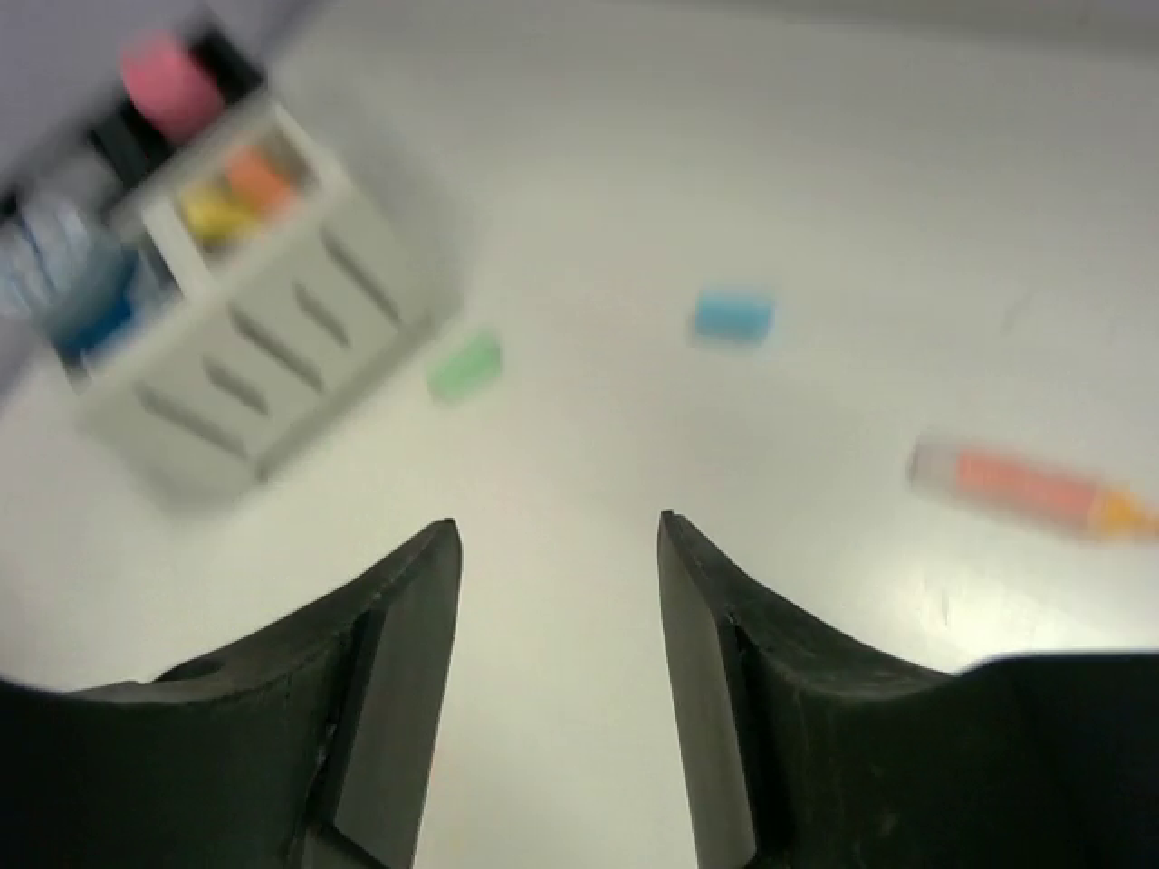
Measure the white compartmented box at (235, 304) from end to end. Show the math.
Real size ≈ 18.6 cm
Opposite edges: (86, 430), (364, 196)
Size in pixels = √((364 − 86)² + (430 − 196)²) = 363 px
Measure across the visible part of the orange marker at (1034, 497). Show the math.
Real size ≈ 2.4 cm
Opposite edges: (1029, 516), (1044, 466)
Size in pixels = √((1044 − 1029)² + (516 − 466)²) = 52 px
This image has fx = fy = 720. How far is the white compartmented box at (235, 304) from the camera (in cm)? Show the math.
Depth = focal length × real size / size in pixels = 720 × 18.6 / 363 = 36.9 cm
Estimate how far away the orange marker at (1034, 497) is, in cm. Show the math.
Depth = focal length × real size / size in pixels = 720 × 2.4 / 52 = 33.2 cm
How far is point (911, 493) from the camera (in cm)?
33.2
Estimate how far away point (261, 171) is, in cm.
39.7
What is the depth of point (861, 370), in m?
0.36
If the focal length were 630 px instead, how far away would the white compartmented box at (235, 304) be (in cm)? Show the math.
Depth = focal length × real size / size in pixels = 630 × 18.6 / 363 = 32.3 cm
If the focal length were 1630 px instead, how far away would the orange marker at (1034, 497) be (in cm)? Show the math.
Depth = focal length × real size / size in pixels = 1630 × 2.4 / 52 = 75.2 cm
